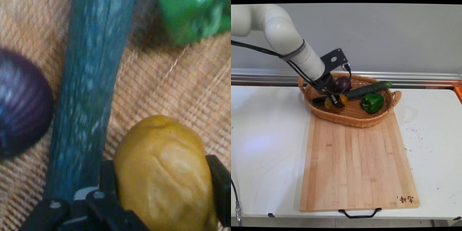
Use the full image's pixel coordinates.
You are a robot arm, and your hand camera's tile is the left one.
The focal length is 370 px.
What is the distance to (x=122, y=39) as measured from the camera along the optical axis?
8.89 inches

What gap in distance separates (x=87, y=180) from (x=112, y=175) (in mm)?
65

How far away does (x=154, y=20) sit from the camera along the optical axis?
0.894 feet

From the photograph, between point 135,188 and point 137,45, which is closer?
point 135,188

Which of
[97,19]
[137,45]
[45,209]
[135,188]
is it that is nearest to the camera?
[45,209]

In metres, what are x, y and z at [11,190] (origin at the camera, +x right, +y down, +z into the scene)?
(-0.076, 0.054, 0.267)

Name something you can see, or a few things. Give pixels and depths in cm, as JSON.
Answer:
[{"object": "yellow potato", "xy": [163, 169], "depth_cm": 15.7}, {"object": "long dark green cucumber", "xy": [89, 92], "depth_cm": 22.3}]

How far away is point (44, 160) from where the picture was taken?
10.43 inches

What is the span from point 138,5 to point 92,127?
0.104m

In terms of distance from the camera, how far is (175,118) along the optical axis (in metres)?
0.264

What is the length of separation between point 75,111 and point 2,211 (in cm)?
10.2

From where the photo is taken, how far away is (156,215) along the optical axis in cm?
15.2

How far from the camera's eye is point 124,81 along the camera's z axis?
26.9 centimetres

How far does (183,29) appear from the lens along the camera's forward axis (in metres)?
0.234

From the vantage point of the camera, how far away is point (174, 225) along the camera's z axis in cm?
15.1

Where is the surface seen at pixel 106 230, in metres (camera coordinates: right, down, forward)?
(-0.003, 0.036, 0.118)

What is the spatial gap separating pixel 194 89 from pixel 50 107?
0.102m

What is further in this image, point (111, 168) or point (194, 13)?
point (194, 13)
